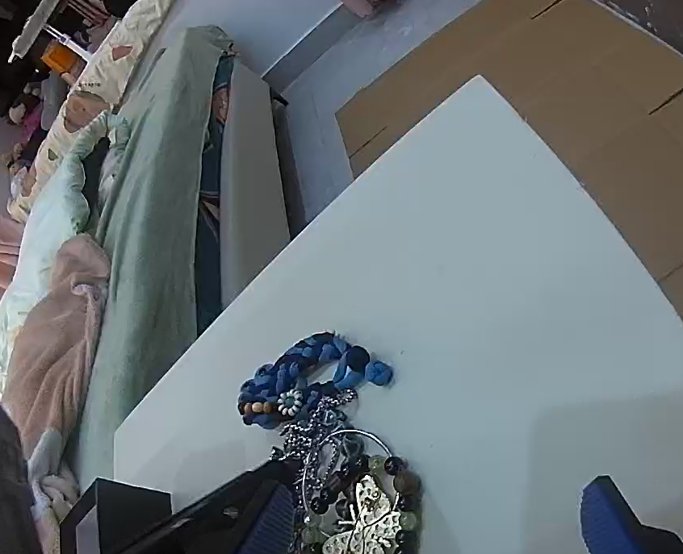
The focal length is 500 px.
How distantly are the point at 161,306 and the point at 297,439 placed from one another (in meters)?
0.455

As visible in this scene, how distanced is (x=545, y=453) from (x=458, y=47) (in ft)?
3.851

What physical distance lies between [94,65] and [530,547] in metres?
1.919

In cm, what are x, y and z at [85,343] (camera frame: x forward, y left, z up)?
(62.1, 35.8, -7.8)

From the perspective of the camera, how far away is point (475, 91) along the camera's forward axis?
0.849 feet

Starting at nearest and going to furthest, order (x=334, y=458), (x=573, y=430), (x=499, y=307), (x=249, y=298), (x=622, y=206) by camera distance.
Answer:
(x=573, y=430) < (x=499, y=307) < (x=334, y=458) < (x=249, y=298) < (x=622, y=206)

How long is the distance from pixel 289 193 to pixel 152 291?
2.252 feet

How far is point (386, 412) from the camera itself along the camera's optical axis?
0.213 m

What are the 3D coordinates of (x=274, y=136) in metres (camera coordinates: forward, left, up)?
(1.344, 0.196, 0.392)

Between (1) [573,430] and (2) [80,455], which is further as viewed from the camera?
(2) [80,455]

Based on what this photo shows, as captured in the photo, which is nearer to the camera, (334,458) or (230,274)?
(334,458)

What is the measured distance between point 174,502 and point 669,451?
12.54 inches

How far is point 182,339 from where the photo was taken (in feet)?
2.040

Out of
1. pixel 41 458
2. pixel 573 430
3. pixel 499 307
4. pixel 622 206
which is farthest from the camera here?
pixel 622 206

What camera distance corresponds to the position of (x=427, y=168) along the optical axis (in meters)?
0.261

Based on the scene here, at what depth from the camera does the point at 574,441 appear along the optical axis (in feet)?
0.475

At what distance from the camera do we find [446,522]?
0.551 ft

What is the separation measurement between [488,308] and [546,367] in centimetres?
3.8

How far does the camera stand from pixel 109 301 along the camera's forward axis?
0.652 m

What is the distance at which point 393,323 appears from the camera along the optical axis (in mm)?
231

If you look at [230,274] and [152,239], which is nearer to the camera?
[152,239]

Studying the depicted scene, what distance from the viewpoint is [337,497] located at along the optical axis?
205 millimetres

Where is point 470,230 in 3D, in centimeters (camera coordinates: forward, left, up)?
(22.0, -5.8, 2.2)
